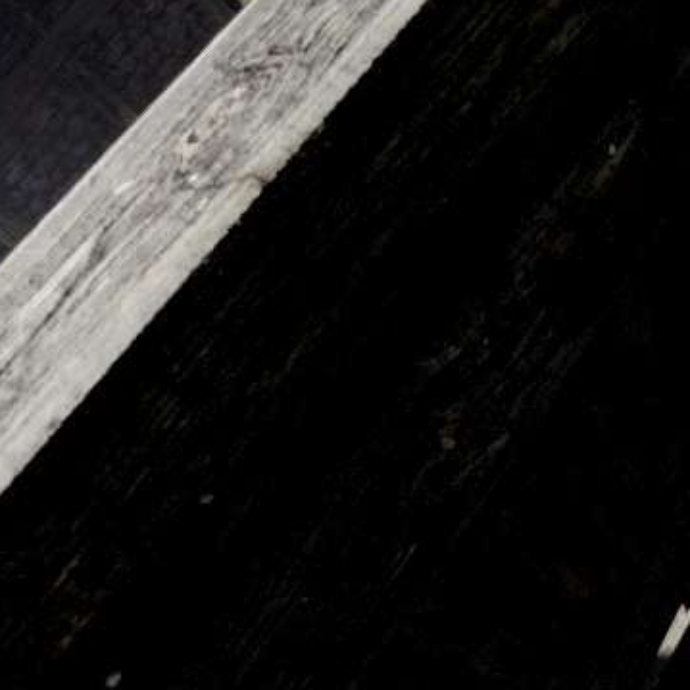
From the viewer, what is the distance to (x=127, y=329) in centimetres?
59

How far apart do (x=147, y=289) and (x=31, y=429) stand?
0.16m

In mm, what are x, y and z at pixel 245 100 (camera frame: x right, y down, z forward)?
(-120, -294, 701)

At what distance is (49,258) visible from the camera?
2.49ft

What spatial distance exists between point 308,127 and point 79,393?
0.33 m

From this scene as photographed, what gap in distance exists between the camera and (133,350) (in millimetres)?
579

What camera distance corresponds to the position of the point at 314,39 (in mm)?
690

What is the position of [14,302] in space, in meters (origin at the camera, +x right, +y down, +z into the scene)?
(-0.40, -0.06, 0.74)

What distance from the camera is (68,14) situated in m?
8.65

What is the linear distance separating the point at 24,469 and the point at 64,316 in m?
0.17

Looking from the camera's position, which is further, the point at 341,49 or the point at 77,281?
the point at 77,281

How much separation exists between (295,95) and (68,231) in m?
0.35

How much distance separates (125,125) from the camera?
980cm

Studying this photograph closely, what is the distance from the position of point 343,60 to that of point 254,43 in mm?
209

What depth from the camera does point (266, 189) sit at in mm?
588

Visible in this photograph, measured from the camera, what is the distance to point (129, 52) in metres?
9.44

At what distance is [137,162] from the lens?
771mm

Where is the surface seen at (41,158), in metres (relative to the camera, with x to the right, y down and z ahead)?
(-4.76, -2.97, 9.36)

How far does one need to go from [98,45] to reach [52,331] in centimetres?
1035
